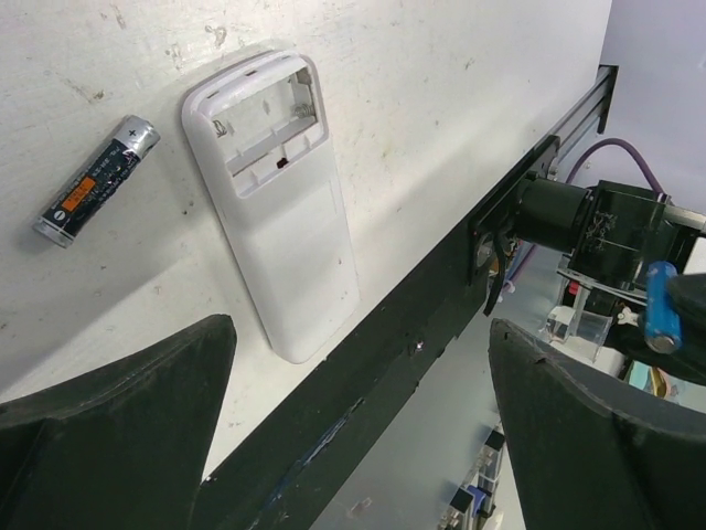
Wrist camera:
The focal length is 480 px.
How long is the dark battery seen at <92, 187>, measured along its longest visible side?
Roughly 4.2cm
Tell me the distance from the viewpoint to the dark battery seen at <92, 187>.
Roughly 13.0cm
